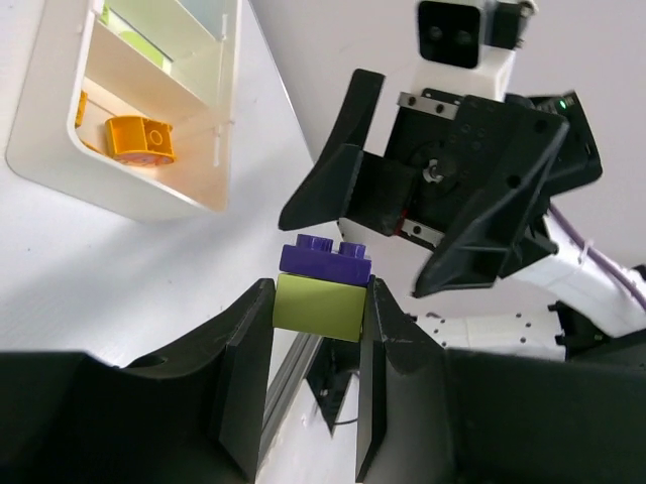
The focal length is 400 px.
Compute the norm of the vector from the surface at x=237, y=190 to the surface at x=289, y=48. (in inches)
approx. 14.0 inches
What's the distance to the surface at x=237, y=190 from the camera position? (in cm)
approx. 51.9 centimetres
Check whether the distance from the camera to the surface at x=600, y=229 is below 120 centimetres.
yes
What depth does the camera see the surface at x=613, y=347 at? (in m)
approx. 0.445 metres
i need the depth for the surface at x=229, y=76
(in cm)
approx. 39.1 centimetres
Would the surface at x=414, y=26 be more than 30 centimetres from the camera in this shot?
yes
